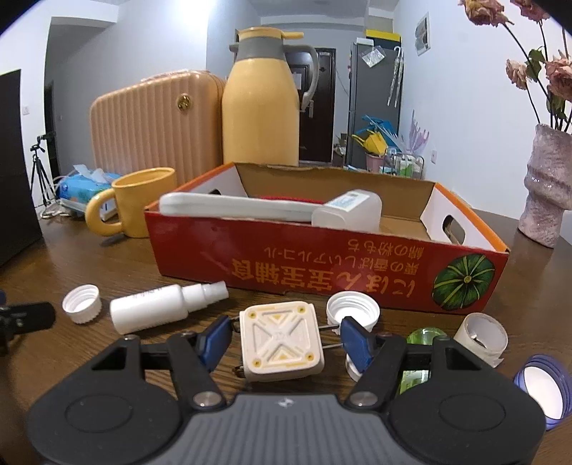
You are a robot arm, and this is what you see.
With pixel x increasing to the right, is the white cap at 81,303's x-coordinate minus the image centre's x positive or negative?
Negative.
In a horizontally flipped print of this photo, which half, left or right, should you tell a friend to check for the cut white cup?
Left.
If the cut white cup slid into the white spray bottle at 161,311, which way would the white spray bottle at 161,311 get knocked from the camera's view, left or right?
Left.
